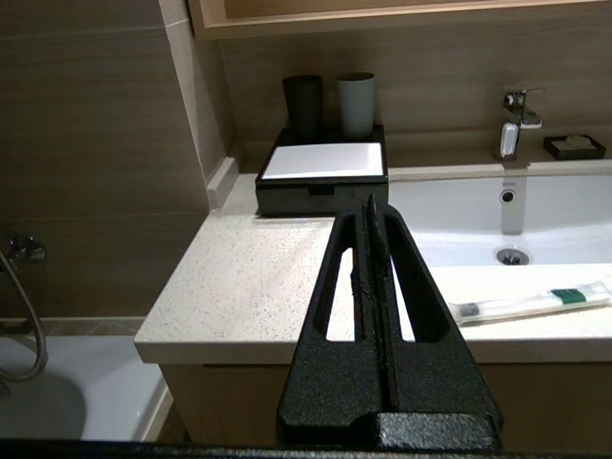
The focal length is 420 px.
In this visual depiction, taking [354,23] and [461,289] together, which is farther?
[354,23]

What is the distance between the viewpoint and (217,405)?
579 millimetres

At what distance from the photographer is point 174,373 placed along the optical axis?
0.549 meters

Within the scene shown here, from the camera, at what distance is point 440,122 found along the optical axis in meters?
0.850

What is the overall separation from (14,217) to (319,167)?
0.585 meters

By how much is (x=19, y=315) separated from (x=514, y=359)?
1024 mm

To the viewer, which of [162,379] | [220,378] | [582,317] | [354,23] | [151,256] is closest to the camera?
[582,317]

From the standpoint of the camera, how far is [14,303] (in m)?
0.945

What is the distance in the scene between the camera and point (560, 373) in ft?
1.498

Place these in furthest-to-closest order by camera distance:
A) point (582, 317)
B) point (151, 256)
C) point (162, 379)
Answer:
1. point (151, 256)
2. point (162, 379)
3. point (582, 317)

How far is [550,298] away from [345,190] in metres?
0.327

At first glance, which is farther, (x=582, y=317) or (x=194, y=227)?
(x=194, y=227)

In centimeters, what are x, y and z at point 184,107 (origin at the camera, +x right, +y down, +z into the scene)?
(-18.3, -18.5, 64.2)

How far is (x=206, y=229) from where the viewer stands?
68.7 centimetres

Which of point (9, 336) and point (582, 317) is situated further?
point (9, 336)

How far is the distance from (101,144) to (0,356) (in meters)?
0.497

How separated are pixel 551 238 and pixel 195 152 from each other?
2.251 ft

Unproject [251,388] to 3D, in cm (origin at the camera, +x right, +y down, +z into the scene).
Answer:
(-7.1, 21.0, 54.5)

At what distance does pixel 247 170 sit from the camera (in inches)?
34.79

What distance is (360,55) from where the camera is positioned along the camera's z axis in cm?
80.1

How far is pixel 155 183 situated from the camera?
2.378 ft

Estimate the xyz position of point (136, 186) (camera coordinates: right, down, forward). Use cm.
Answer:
(-29.1, -7.4, 73.3)

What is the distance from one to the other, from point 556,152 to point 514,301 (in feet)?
1.544
